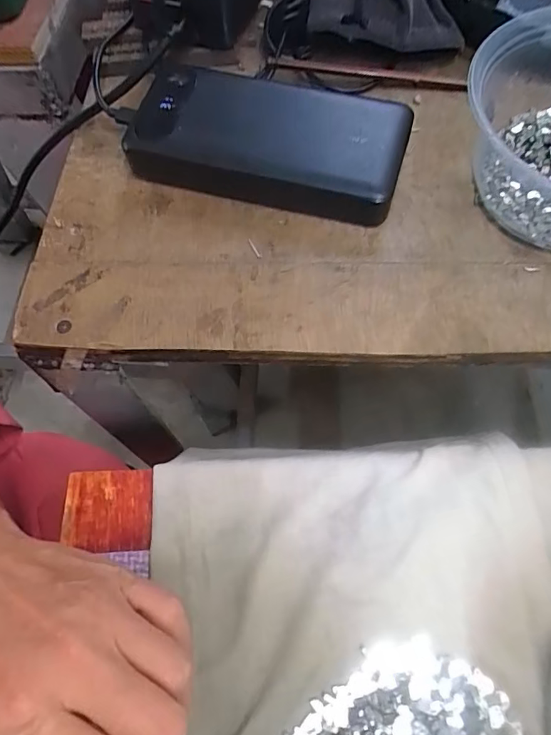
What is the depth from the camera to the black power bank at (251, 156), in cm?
27.8
